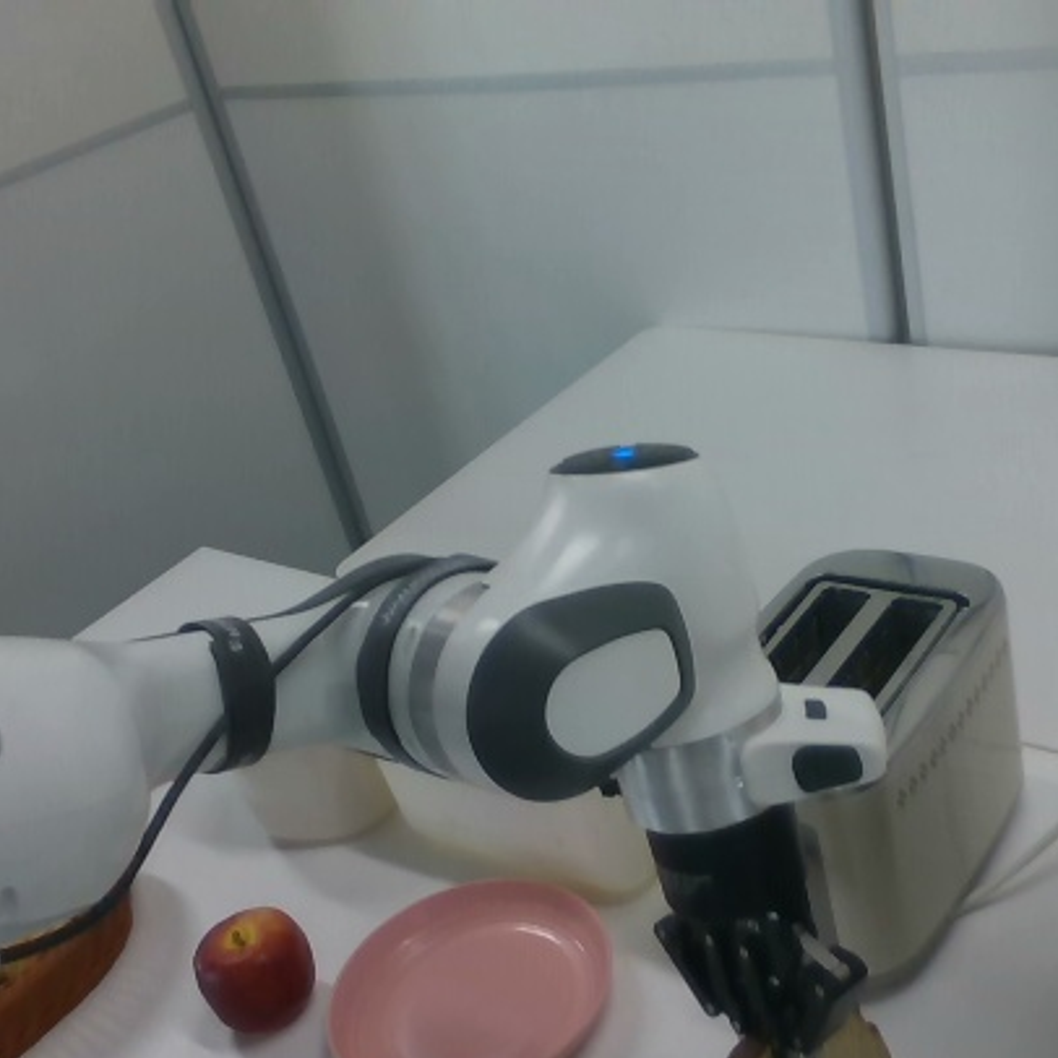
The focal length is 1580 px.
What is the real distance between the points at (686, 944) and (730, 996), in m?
0.039
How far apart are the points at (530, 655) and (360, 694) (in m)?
0.105
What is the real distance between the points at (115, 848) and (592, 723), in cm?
20.2
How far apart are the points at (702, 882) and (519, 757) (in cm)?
15.2
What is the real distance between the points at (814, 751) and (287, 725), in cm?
24.0
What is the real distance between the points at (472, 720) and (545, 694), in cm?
3.2
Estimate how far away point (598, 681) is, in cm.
65.2
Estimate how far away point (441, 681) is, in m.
0.657
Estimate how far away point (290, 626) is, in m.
0.710
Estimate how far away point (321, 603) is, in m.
0.730
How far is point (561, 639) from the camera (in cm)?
64.5
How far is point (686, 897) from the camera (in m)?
0.765
